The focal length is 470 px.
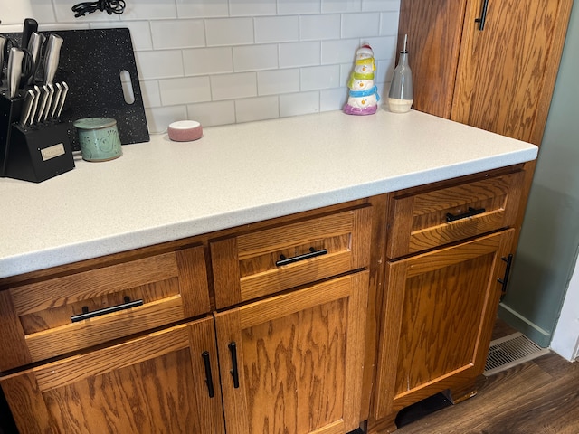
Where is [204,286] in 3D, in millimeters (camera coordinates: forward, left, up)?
(998, 180, -146)

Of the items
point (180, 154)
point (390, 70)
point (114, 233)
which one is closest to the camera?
point (114, 233)

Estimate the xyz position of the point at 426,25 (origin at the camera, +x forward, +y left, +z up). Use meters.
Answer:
(1.54, -0.45, 0.62)

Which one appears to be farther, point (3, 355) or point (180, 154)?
point (180, 154)

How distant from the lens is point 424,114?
1.61m

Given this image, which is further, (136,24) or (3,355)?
(136,24)

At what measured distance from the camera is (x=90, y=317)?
92 cm

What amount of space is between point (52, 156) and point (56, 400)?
21.2 inches

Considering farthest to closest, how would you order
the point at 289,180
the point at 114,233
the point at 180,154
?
the point at 180,154 > the point at 289,180 > the point at 114,233

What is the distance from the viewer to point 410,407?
1667mm

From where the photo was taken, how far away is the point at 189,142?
4.52 feet

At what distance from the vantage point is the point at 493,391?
5.65 ft

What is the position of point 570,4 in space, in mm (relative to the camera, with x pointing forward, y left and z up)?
(1518, -901, 680)

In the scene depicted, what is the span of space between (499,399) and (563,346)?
15.7 inches

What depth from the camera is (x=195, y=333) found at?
1034 mm

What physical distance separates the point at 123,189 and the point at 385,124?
0.85 meters

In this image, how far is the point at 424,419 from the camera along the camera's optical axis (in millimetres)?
1619

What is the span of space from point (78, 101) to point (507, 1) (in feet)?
4.22

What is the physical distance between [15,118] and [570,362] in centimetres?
205

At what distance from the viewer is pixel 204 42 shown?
141cm

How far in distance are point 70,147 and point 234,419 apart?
791 millimetres

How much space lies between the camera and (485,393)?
1715 millimetres
